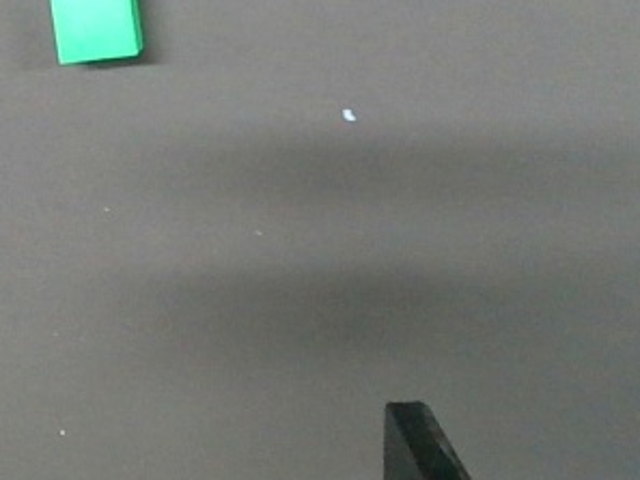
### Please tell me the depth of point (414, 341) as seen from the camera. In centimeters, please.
45.2 centimeters.

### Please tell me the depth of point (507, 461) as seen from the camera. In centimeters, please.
48.0 centimeters.

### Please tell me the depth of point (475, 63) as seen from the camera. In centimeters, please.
41.2 centimeters.

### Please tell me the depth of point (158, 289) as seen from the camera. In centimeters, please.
42.7 centimeters.

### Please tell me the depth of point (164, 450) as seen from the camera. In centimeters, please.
45.5 centimeters.

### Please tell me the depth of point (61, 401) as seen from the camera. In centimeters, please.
43.9 centimeters.

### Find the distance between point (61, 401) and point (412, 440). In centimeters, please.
33.9 centimeters.

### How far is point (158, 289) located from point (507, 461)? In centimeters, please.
20.9 centimeters.

